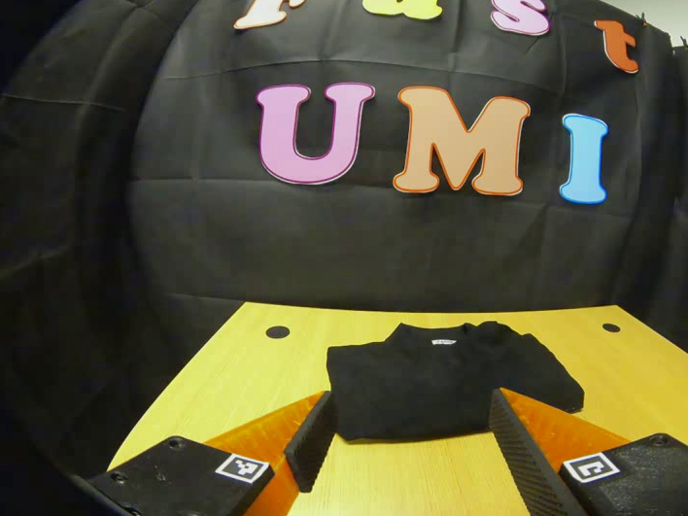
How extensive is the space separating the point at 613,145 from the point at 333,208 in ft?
2.915

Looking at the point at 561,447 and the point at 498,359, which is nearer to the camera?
the point at 561,447

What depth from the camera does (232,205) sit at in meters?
0.821

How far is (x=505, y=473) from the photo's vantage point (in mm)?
248

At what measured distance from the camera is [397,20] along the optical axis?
0.628 meters

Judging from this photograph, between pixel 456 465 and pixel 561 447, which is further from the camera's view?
pixel 456 465

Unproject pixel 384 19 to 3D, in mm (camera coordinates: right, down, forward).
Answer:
(58, -778, 633)

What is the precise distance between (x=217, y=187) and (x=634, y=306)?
58.27 inches

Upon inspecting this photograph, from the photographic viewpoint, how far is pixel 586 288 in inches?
29.14

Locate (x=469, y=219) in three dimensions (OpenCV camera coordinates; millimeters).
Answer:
(324, -115, 744)

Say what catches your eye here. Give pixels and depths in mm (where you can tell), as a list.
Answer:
- black garment (448,379): 455 mm
- wooden table (397,508)

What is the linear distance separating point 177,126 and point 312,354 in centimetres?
84.5

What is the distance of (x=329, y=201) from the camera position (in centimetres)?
78.4

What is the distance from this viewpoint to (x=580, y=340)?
1.668 feet

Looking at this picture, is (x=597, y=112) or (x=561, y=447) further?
(x=597, y=112)

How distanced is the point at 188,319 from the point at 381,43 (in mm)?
1120

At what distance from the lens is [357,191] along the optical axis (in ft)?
2.520

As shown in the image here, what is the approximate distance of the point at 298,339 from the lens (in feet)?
2.075
